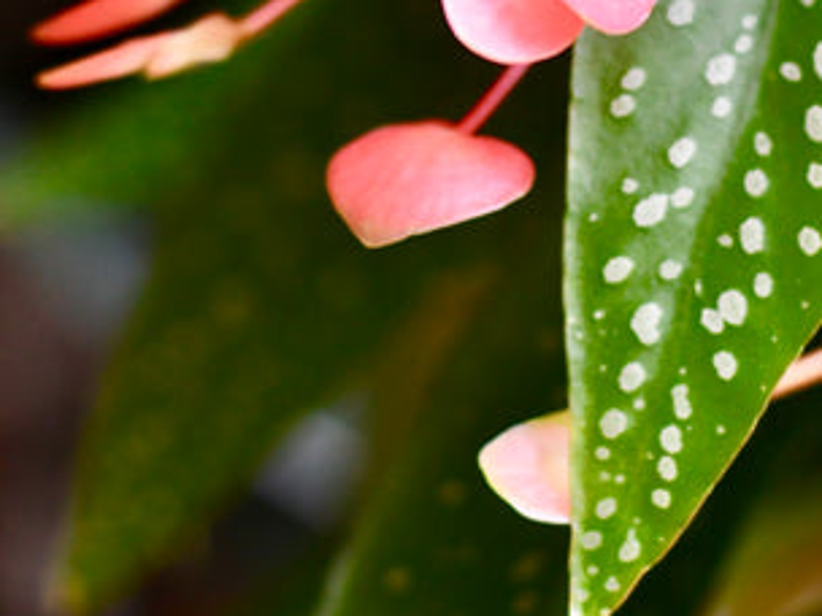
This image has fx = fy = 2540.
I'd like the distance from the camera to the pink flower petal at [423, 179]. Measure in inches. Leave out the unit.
10.6
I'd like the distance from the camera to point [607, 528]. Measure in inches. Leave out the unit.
10.4
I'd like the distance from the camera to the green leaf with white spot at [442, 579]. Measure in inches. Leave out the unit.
13.8
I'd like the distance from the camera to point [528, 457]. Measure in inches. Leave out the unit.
10.8
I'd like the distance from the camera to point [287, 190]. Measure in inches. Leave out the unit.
18.0
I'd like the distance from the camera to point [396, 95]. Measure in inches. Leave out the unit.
17.5
